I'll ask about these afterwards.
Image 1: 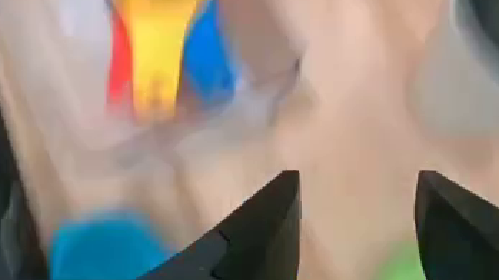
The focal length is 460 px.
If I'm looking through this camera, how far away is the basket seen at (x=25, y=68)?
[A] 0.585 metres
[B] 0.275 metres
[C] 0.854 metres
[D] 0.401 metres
D
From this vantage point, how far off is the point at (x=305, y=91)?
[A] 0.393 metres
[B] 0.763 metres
A
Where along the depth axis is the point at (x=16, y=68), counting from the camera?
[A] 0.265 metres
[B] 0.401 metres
B
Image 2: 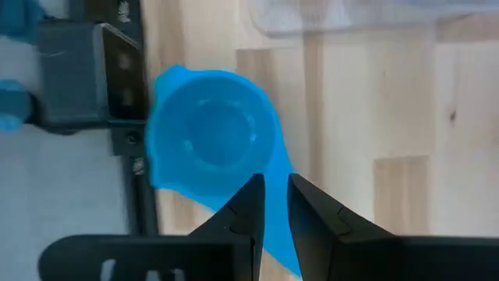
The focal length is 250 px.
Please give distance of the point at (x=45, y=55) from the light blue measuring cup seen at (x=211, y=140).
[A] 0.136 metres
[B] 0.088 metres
B
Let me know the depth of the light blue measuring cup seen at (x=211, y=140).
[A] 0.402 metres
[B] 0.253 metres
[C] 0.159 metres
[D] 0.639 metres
C
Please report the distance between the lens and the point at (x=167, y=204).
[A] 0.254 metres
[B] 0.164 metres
B
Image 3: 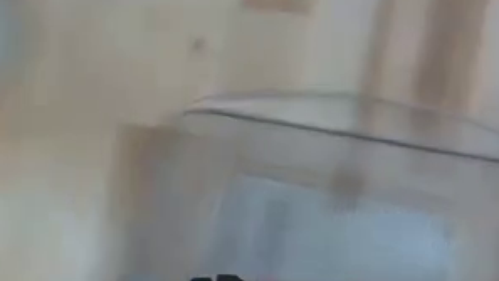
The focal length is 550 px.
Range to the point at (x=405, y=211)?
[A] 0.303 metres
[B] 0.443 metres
A
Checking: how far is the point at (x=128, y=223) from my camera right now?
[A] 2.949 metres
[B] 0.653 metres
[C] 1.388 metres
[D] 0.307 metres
D
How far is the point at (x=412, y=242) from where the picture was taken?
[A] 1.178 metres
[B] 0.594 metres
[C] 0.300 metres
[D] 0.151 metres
C
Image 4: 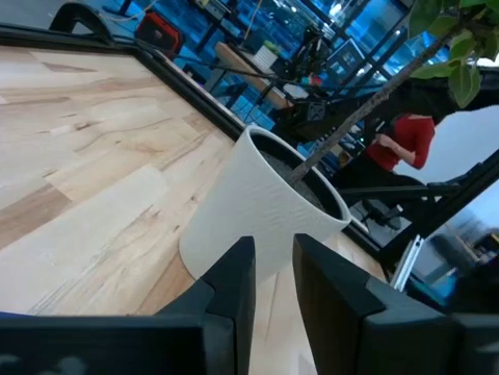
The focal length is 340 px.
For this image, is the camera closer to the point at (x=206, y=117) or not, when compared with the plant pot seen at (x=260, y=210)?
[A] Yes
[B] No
B
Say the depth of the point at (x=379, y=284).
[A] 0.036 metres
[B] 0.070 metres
B
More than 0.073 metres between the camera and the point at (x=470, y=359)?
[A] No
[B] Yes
A
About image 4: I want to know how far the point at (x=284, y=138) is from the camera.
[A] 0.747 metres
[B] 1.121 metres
A
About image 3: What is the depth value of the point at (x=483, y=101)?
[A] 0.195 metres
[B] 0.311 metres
B
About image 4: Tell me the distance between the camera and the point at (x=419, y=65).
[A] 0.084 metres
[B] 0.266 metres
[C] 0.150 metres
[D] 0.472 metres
B
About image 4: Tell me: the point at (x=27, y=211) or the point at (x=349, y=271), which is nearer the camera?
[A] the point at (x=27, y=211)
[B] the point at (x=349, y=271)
B
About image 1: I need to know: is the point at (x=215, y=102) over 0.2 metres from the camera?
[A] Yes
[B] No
A
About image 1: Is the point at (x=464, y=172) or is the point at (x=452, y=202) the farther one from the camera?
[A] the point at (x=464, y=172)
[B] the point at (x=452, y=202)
A
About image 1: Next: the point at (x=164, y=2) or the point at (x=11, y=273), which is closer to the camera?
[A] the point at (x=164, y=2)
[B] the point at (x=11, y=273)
B
